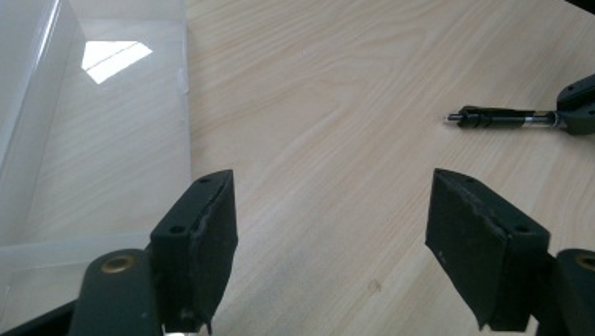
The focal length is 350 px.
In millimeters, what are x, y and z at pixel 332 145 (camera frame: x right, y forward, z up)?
(20, 198, 13)

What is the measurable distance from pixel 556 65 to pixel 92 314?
0.352 meters

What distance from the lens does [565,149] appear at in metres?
0.225

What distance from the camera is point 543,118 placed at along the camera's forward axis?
22.5cm

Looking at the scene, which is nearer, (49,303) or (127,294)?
(127,294)

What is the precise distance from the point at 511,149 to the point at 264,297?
7.07 inches

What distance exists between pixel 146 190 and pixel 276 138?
0.239 feet

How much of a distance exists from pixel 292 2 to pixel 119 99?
0.158 meters

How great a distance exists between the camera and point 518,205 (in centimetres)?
19.2

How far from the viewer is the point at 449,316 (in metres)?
0.150

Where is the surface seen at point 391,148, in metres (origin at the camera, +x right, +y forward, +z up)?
(0.055, 0.202, 0.012)

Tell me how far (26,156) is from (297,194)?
12.8 centimetres

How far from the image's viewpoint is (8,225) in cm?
14.4

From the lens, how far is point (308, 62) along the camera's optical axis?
23.6cm

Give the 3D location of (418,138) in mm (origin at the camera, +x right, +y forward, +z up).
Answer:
(74, 210, 18)

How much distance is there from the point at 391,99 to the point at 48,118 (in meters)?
0.198

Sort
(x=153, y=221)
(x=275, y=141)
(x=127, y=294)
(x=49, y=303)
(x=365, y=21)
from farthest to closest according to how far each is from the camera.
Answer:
(x=365, y=21), (x=275, y=141), (x=153, y=221), (x=49, y=303), (x=127, y=294)

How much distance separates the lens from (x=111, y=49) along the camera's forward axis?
0.704ft

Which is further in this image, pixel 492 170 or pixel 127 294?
pixel 492 170

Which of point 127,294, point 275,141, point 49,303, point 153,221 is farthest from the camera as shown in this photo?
point 275,141

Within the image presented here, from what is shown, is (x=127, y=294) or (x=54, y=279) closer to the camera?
(x=127, y=294)

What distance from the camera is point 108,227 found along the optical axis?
0.152 meters

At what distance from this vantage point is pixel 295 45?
24.5 centimetres
